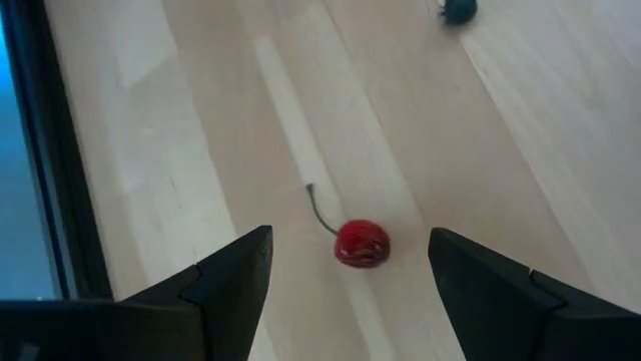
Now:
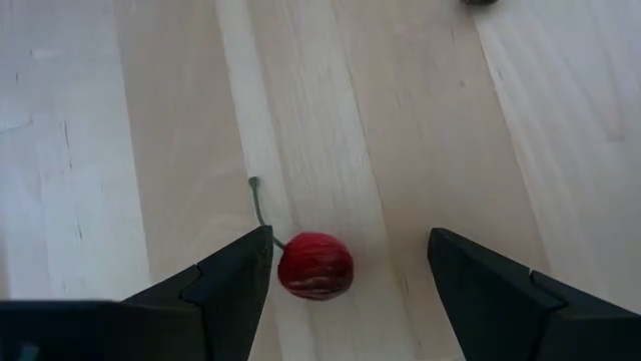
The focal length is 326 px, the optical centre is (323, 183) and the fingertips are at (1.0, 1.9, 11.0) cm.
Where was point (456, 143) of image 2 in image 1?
[461, 135]
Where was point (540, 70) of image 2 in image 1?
[518, 64]
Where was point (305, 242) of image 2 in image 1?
[352, 227]
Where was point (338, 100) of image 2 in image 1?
[363, 119]
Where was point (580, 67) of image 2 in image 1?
[552, 55]
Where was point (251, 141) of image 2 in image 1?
[303, 159]
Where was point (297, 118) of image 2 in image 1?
[334, 137]
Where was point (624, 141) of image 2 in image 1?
[604, 107]
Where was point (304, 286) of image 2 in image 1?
[355, 258]
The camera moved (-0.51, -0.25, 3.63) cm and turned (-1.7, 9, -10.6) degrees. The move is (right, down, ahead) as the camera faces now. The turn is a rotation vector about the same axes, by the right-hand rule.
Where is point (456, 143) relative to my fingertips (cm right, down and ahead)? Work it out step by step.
In image 1: (461, 135)
Lens distortion: small
Without the rotation = (461, 135) rotated by (1.7, -9, 10.6) degrees = (411, 148)
Disparity in x = 411 − 456 = -45 px
Pixels from centre = 411 − 323 = 88 px
Depth = (focal length × move right − pixels from centre × move ahead) / disparity = (326 × (-0.51) − 88 × 3.63) / (-45) = (-166.26 − 319.44) / (-45) = -485.7 / (-45) = 10.8 cm
Right of the camera = (x − centre x) × depth / focal length = (456 − 323) × 10.8 / 326 = 4.4 cm
Down from the camera = (y − centre y) × depth / focal length = (143 − 183) × 10.8 / 326 = -1.3 cm
From the fingertips = (right, down, depth) − fingertips = (4.4, -1.3, 10.8) − (1.0, 1.9, 11.0) = (3.4, -3.2, -0.2) cm
Is that point where the fingertips would close? no
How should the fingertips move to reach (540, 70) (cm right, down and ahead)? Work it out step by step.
In image 1: (518, 64)
Lens distortion: small
Without the rotation = (518, 64) rotated by (1.7, -9, 10.6) degrees = (473, 94)
Disparity in x = 473 − 540 = -67 px
Pixels from centre = 473 − 323 = 150 px
Depth = (focal length × move right − pixels from centre × move ahead) / disparity = (326 × (-0.51) − 150 × 3.63) / (-67) = (-166.26 − 544.5) / (-67) = -710.76 / (-67) = 10.6 cm
Right of the camera = (x − centre x) × depth / focal length = (540 − 323) × 10.6 / 326 = 7.1 cm
Down from the camera = (y − centre y) × depth / focal length = (70 − 183) × 10.6 / 326 = -3.7 cm
From the fingertips = (right, down, depth) − fingertips = (7.1, -3.7, 10.6) − (1.0, 1.9, 11.0) = (6.1, -5.6, -0.4) cm
Is that point where the fingertips would close? no
